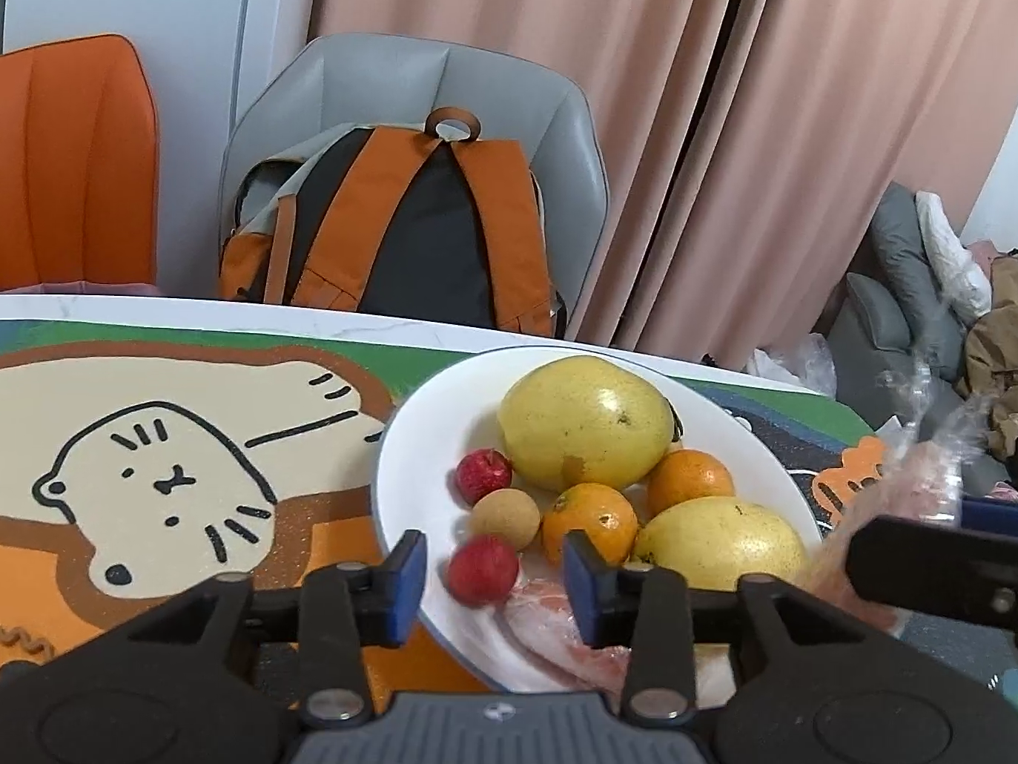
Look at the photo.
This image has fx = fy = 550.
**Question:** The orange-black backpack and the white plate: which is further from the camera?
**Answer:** the orange-black backpack

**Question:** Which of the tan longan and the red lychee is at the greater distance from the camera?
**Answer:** the tan longan

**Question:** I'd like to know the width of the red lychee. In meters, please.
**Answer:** approximately 0.024 m

